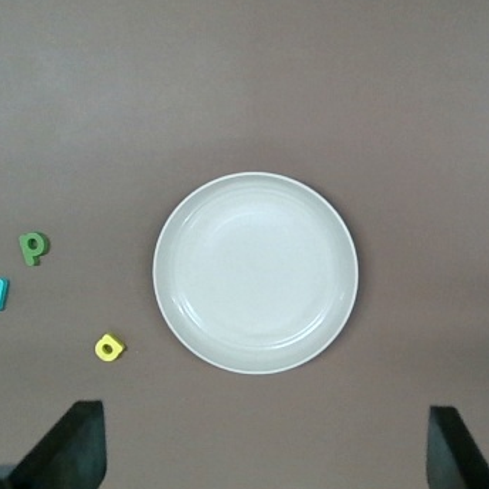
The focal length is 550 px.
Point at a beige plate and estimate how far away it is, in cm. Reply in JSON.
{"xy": [258, 273], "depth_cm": 55.0}
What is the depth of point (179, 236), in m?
0.540
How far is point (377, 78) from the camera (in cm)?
53.4
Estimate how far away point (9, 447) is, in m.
0.584
